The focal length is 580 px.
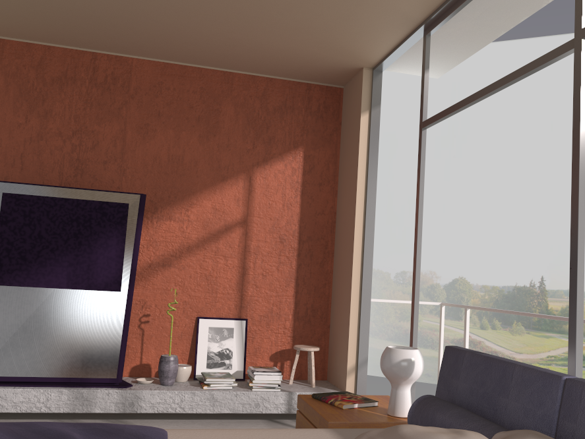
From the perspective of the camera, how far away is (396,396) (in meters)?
2.93

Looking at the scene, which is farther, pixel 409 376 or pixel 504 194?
pixel 504 194

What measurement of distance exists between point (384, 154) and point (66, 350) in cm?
1949

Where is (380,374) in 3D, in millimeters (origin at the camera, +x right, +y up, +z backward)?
(3332, -5897, -22079)

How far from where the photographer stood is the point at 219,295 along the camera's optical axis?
5405mm

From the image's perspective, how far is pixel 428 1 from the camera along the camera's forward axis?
398 cm

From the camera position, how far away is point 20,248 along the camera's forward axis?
467 cm

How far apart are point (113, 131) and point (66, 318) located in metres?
1.71

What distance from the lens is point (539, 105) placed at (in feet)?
67.7

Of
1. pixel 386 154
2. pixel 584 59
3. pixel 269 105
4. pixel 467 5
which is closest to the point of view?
pixel 584 59

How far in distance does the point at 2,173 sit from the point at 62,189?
0.69m

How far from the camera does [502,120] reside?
2114 centimetres

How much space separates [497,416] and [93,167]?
13.6ft

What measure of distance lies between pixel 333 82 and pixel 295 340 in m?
2.53

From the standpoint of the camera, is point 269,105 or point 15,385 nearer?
point 15,385

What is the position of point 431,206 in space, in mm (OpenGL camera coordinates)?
(5251, 484, -21937)

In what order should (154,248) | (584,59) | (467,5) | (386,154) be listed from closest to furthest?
1. (584,59)
2. (467,5)
3. (154,248)
4. (386,154)

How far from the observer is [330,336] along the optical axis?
18.3 feet

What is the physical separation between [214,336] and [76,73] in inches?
105

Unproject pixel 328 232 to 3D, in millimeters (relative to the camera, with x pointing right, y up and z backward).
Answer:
(348, -125, -5687)

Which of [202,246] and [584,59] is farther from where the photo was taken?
[202,246]

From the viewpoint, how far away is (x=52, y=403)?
448 cm

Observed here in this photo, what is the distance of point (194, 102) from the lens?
5.50 meters
